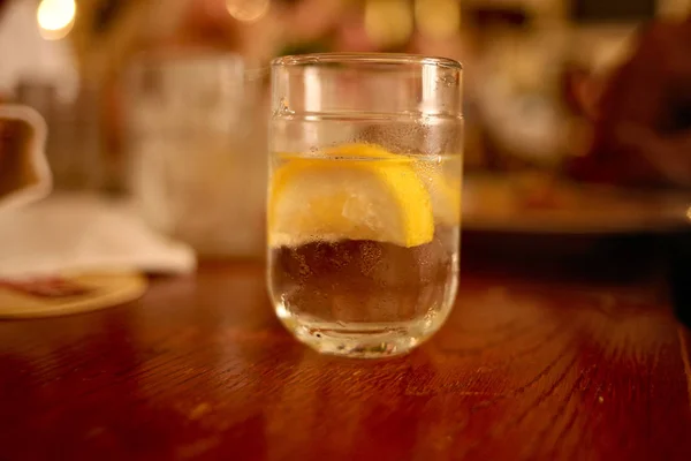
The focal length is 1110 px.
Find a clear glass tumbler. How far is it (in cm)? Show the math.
Position in the image: (364, 198)
Edges: (362, 355), (366, 55)
Size in pixels = √((366 − 362)² + (355 − 55)²) = 300 px
Physical size ≈ 10.8 cm
Depth = focal length × physical size ÷ size in pixels = 1110 × 10.8 ÷ 300 = 40.0 cm
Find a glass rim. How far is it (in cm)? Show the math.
Position in the image: (365, 59)
Edges: (271, 61), (462, 66)
Size in pixels = √((462 − 271)² + (66 − 61)²) = 191 px
Physical size ≈ 6.9 cm
Depth = focal length × physical size ÷ size in pixels = 1110 × 6.9 ÷ 191 = 40.1 cm
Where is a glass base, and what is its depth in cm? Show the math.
Position in the image: (359, 337)
Edges: (283, 324), (433, 333)
Size in pixels = √((433 − 283)² + (333 − 324)²) = 150 px
Physical size ≈ 5.4 cm
Depth = focal length × physical size ÷ size in pixels = 1110 × 5.4 ÷ 150 = 40.0 cm
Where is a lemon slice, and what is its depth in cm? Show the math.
Position in the image: (349, 198)
Edges: (270, 197), (430, 201)
Size in pixels = √((430 − 270)² + (201 − 197)²) = 160 px
Physical size ≈ 5.7 cm
Depth = focal length × physical size ÷ size in pixels = 1110 × 5.7 ÷ 160 = 39.5 cm
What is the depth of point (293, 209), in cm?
40.4
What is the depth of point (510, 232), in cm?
58.8
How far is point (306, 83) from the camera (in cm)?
42.0
